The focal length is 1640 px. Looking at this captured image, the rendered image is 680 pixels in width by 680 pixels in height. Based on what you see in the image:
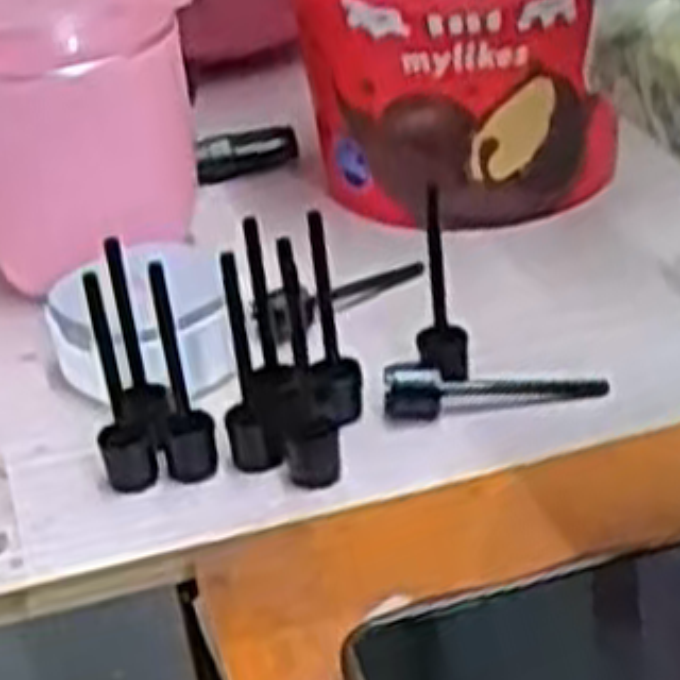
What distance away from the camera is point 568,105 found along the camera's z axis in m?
0.538

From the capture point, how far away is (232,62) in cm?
68.4

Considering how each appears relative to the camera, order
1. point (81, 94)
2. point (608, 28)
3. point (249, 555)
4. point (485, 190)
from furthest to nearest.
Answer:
point (485, 190)
point (81, 94)
point (249, 555)
point (608, 28)

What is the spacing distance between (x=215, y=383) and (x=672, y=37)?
0.211 meters

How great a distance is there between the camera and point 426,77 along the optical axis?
530 millimetres

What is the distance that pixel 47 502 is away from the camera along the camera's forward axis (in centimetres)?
44.9

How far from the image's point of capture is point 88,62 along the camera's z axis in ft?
1.620

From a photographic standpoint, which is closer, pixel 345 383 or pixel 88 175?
pixel 345 383

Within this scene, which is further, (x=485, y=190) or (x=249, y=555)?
(x=485, y=190)

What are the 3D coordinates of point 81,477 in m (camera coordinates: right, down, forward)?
(-0.071, 0.038, 0.455)

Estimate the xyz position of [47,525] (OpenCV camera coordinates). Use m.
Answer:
(-0.078, 0.050, 0.442)

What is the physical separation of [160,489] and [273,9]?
28.5 centimetres

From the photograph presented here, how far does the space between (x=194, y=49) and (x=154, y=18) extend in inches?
6.34

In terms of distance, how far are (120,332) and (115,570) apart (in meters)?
0.073

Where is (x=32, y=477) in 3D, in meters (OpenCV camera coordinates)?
(-0.086, 0.039, 0.466)

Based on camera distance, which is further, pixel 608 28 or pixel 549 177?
pixel 549 177

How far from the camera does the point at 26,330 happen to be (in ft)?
1.699

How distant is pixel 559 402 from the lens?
18.17 inches

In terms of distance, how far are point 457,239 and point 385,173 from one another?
34 mm

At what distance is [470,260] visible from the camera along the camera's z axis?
0.553 meters

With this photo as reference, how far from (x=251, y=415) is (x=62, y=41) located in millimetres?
131

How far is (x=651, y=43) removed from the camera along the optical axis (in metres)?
0.331

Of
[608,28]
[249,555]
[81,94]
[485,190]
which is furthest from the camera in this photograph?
[485,190]
